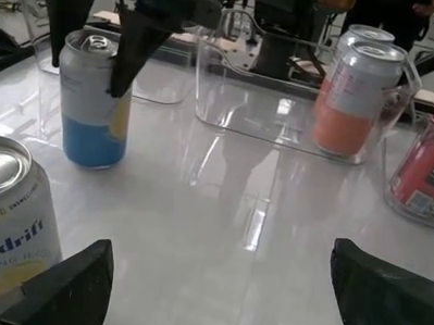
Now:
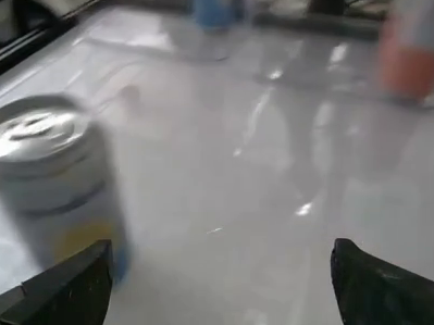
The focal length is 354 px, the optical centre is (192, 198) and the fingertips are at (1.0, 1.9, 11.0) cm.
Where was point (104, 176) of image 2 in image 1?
[41, 217]
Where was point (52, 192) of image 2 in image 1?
out of view
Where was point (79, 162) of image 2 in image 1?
[14, 207]
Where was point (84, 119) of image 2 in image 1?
[24, 161]
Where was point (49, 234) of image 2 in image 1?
out of view
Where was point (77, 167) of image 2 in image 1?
[12, 212]
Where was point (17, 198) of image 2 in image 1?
out of view
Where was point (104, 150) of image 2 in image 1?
[42, 193]
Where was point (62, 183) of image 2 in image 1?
out of view
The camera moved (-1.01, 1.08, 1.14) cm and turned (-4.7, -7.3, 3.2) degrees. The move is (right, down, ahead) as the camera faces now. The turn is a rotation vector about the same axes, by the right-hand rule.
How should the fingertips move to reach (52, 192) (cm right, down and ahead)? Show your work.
Match in image 1: out of view, so can't triangulate
Depth by eye ≈ 16.7 cm
Right of the camera = (x − centre x) × depth ÷ focal length = (52 − 192) × 16.7 ÷ 354 = -6.6 cm
Down from the camera = (y − centre y) × depth ÷ focal length = (192 − 198) × 16.7 ÷ 354 = -0.3 cm
From the fingertips = (right, down, depth) − fingertips = (-6.6, -0.3, 16.7) − (1.0, 1.9, 11.0) = (-7.6, -2.2, 5.7) cm
Between the fingers? no
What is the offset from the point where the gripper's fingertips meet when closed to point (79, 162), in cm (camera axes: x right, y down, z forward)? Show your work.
Match in image 1: (14, 207)
Lens distortion: small
Without the rotation = (14, 207) rotated by (4.7, 7.3, -3.2) degrees = (67, 186)
Shift in y = 186 − 162 = 24 px
Pixels from centre = 186 − 198 = -12 px
Depth = (focal length × move down − pixels from centre × move ahead) ÷ shift = (354 × 1.08 − (-12) × 1.14) ÷ 24 = (382.32 − (-13.68)) ÷ 24 = 396 ÷ 24 = 16.5 cm
Right of the camera = (x − centre x) × depth ÷ focal length = (79 − 192) × 16.5 ÷ 354 = -5.3 cm
Down from the camera = (y − centre y) × depth ÷ focal length = (162 − 198) × 16.5 ÷ 354 = -1.7 cm
From the fingertips = (right, down, depth) − fingertips = (-5.3, -1.7, 16.5) − (1.0, 1.9, 11.0) = (-6.3, -3.6, 5.5) cm
Between the fingers? no
